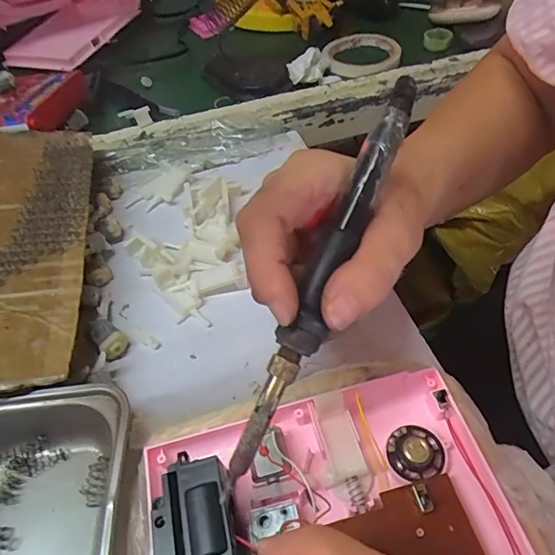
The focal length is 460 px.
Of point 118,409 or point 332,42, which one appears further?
point 332,42

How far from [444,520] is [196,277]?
0.229 m

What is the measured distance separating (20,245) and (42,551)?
0.652ft

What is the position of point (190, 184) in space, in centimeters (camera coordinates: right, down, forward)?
(-8.2, -8.7, 43.1)

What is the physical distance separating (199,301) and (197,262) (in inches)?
1.71

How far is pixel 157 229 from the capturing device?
415mm

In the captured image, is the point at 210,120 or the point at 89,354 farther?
the point at 210,120

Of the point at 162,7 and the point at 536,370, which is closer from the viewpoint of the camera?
the point at 536,370

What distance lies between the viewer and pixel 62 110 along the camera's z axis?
1.663ft

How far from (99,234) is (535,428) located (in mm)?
362

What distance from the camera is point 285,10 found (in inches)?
24.73

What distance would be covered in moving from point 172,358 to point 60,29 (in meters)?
0.584

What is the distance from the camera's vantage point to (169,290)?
1.160 ft

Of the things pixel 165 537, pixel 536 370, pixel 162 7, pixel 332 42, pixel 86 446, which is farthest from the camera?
pixel 162 7

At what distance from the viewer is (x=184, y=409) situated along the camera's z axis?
293 mm

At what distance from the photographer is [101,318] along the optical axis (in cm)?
33.2

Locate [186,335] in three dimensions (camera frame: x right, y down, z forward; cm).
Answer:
(-6.5, 4.1, 33.1)

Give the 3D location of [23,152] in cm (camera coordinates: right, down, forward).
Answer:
(-21.9, -10.8, 39.9)

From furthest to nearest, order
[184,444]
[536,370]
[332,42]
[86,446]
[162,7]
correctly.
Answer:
[162,7] → [332,42] → [536,370] → [86,446] → [184,444]

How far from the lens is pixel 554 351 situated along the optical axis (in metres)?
0.279

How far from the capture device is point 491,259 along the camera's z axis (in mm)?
614

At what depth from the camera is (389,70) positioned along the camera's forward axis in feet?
1.721

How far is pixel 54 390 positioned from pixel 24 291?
81 millimetres
